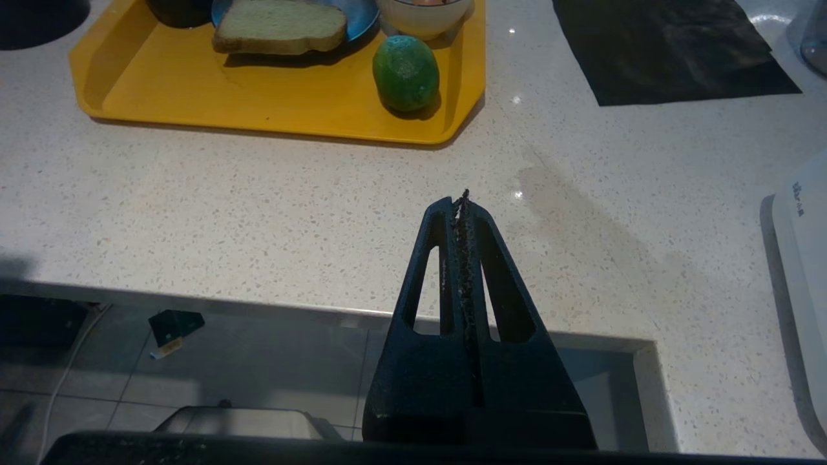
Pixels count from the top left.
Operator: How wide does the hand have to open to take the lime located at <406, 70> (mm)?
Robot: Probably around 59 mm.
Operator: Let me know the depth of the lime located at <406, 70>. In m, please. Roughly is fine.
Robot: It's 0.37 m away.
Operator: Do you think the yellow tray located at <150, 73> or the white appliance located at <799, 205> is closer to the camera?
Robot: The white appliance, I think.
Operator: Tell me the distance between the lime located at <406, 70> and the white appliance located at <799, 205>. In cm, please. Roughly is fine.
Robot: Looks like 35 cm.
